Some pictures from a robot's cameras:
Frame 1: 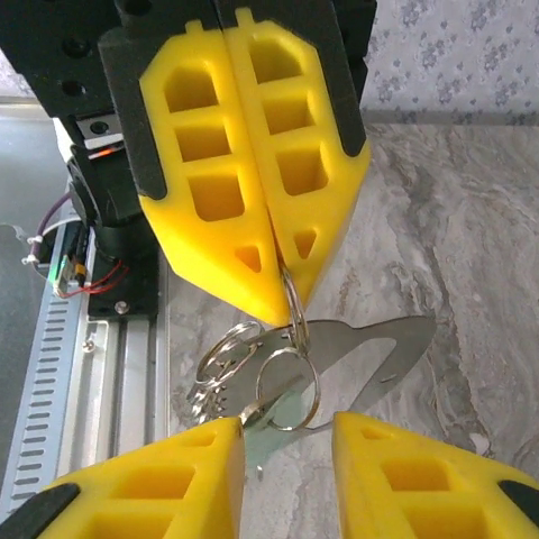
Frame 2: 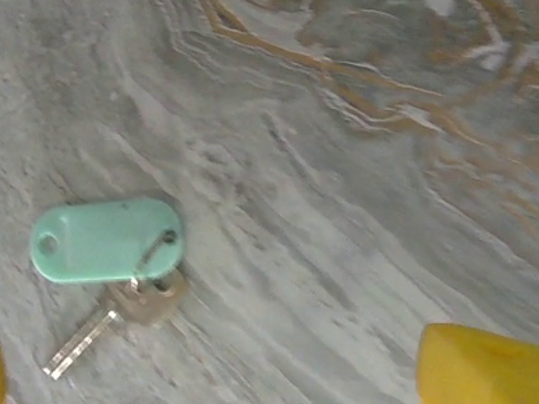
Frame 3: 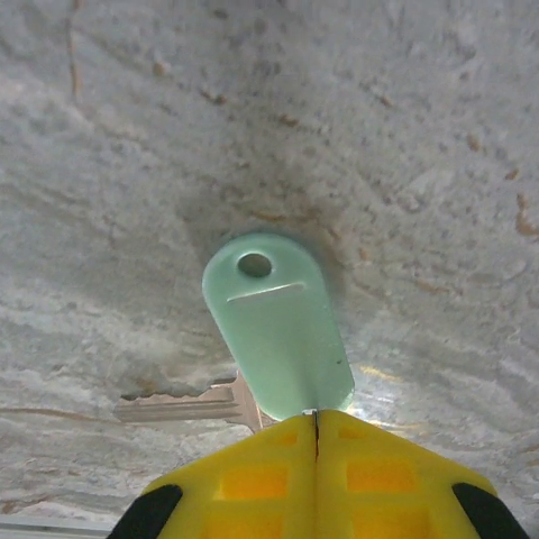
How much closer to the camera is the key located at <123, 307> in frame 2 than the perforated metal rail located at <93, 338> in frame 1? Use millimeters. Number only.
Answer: 284
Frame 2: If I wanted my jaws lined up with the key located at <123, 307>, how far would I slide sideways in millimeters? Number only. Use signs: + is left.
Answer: +24
